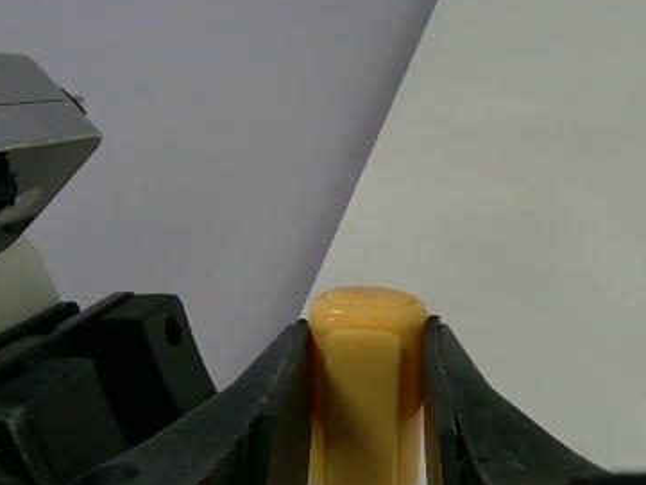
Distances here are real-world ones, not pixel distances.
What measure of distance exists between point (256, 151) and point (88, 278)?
16.1 cm

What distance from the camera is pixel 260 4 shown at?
0.556 meters

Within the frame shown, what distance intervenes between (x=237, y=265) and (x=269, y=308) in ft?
0.158

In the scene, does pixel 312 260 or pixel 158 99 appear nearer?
pixel 158 99

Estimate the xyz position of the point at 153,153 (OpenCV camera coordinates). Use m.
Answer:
(-0.127, -0.067, 0.550)

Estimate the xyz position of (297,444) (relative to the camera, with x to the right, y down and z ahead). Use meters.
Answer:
(-0.004, 0.033, 0.117)

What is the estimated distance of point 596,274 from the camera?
1.086ft

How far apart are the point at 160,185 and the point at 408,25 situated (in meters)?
0.247

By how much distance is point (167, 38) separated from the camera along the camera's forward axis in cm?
53.7

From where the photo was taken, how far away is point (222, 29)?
1.804 feet

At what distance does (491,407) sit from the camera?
0.321ft

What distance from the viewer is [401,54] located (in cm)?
60.5

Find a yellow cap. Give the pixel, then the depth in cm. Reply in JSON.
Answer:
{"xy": [362, 419], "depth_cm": 14.0}

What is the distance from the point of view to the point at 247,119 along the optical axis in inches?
22.45

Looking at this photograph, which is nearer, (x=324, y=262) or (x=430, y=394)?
(x=430, y=394)

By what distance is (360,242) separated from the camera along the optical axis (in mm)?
546

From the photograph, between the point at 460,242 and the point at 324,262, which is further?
the point at 324,262

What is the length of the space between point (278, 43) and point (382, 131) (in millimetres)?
107
